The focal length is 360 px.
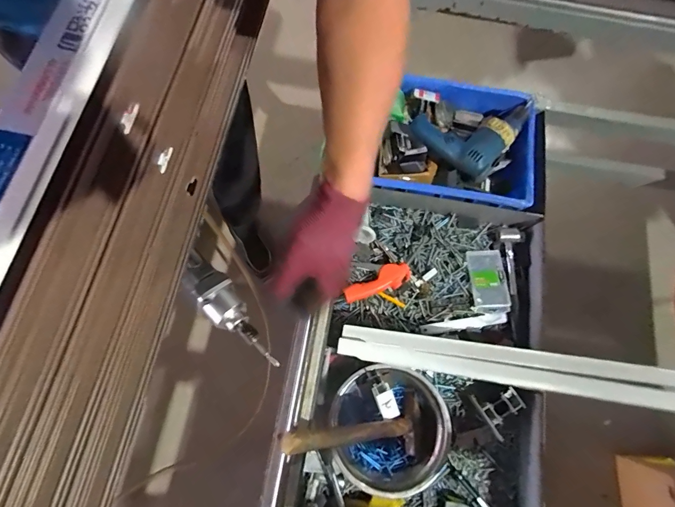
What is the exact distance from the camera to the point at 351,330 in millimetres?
652

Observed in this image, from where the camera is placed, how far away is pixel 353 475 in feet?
1.985

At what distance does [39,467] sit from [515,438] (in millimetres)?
742

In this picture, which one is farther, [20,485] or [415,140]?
[415,140]

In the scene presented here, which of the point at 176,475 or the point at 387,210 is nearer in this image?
the point at 387,210

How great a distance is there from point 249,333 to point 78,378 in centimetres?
17.0

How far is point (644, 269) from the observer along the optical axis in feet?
4.317

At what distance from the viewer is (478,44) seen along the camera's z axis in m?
1.633

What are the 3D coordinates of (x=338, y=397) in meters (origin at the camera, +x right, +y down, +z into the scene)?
(0.002, 0.261, 0.655)

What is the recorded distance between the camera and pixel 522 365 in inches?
25.05

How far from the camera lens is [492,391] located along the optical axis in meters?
0.720

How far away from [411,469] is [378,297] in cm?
31.8

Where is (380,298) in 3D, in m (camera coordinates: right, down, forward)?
(0.090, 0.093, 0.753)

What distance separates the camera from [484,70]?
167.1cm

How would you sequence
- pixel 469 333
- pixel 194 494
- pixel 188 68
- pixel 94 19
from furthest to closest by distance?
pixel 194 494 → pixel 469 333 → pixel 188 68 → pixel 94 19

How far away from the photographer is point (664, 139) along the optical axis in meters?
0.933

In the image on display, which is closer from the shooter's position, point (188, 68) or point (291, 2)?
point (188, 68)

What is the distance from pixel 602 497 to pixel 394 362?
116.7cm

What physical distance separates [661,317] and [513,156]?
1.153 metres

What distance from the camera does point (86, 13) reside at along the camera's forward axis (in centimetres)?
24.6

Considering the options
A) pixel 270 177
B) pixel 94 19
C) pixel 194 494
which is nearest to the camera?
pixel 94 19

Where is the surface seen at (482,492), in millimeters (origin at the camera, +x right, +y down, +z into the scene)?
(269, 442, 671)

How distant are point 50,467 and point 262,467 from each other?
986mm
